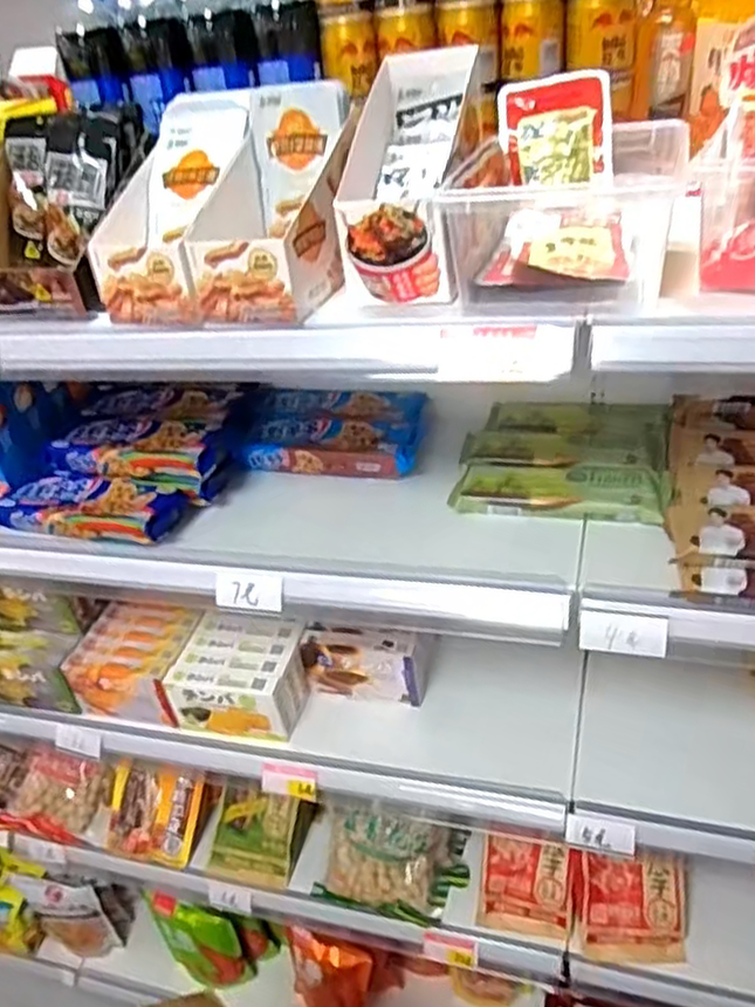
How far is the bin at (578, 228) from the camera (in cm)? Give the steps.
Edge pixels: (438, 192), (685, 192)
Real span ≈ 18.5 cm
Span in pixels = 685 - 438 = 247 px
Focal length ≈ 790 px
Depth = focal length * real span / span in pixels = 790 * 18.5 / 247 = 59.2 cm
